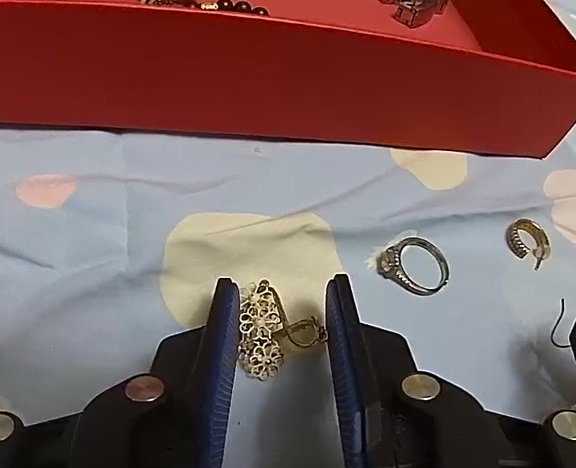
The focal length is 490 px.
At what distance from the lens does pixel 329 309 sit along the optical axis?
11.8cm

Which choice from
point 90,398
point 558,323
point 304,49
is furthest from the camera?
point 558,323

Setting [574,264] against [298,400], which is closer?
[298,400]

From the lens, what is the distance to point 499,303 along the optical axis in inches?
6.11

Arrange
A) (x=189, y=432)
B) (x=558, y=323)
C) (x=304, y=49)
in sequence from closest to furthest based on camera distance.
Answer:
(x=189, y=432) → (x=304, y=49) → (x=558, y=323)

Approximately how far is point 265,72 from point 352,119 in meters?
0.038

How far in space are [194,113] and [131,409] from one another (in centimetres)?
10.1

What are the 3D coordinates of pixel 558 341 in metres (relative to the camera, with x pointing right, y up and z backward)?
(0.094, -0.040, -0.152)

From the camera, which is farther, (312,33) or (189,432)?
(312,33)

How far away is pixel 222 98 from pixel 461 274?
9.6 cm

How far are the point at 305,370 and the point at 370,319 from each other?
2.6 cm

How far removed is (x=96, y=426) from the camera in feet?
0.232

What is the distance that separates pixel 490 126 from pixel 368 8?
0.101 metres

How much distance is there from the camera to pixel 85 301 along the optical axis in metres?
0.122

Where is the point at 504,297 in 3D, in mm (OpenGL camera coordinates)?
(74, -23, -157)

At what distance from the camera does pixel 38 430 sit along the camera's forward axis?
2.97 inches

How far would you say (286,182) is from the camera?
0.522 feet

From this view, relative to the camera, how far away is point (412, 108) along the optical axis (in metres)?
0.163

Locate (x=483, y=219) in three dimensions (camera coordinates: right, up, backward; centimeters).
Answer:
(7.2, 0.4, -17.3)

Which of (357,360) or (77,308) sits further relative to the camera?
(77,308)

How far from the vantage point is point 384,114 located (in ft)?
0.537

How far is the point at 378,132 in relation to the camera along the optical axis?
17.2 centimetres

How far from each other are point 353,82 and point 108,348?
0.346 ft
